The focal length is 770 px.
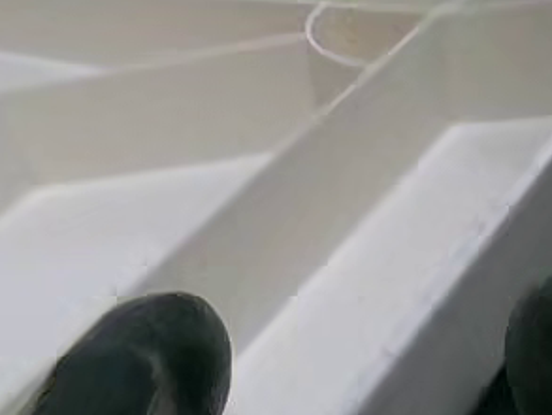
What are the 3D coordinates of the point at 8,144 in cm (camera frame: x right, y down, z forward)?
(-7.6, -1.8, 22.2)

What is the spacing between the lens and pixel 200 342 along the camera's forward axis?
0.289 ft

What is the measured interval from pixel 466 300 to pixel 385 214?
5.9 centimetres

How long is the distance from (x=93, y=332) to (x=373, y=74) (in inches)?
4.75

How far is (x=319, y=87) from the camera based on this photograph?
0.668 feet

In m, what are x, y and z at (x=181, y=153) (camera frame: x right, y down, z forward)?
(-0.026, -0.015, 0.218)

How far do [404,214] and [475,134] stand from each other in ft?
0.109

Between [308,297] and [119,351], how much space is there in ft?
0.316

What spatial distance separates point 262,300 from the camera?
163 mm

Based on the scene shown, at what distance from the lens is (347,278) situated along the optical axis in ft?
0.558

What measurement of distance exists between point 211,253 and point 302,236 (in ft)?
0.086

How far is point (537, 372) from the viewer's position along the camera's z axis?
0.089m

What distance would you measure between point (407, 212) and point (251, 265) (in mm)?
43

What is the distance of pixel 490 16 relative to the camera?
0.620 feet

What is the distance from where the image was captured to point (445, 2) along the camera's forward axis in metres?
0.208

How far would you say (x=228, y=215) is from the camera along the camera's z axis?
6.25 inches

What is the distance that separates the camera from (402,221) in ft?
0.589

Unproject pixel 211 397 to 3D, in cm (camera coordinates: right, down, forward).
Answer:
(-0.8, 2.3, 9.0)
